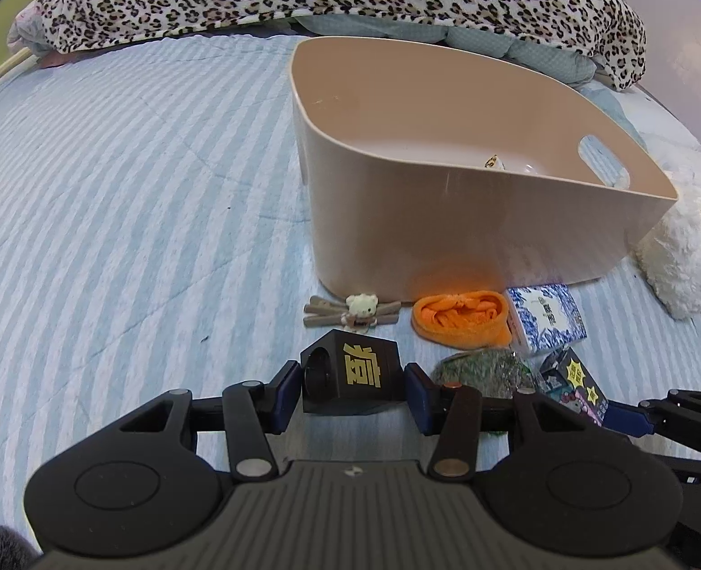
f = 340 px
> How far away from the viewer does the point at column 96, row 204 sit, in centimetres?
22.6 cm
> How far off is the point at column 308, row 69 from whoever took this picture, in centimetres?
22.5 cm
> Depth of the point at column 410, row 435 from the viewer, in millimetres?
170 mm
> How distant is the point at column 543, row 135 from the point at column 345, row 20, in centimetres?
43.6 cm
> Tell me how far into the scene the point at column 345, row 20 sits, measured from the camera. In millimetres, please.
489 mm
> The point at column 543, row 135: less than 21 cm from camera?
no
